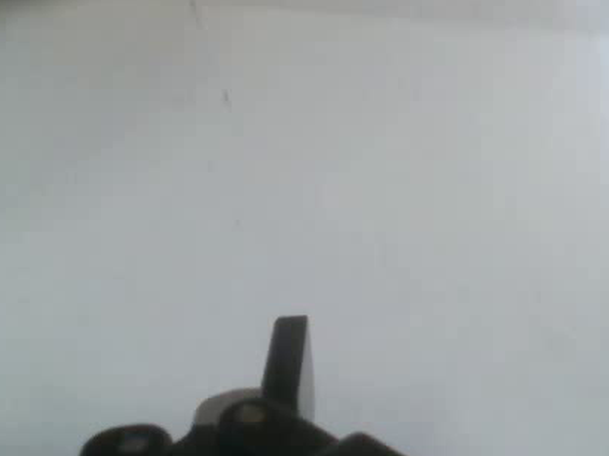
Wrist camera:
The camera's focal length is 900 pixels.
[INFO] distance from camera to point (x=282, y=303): 0.336 m
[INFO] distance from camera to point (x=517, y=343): 0.331 m
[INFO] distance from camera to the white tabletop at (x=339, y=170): 0.339 m
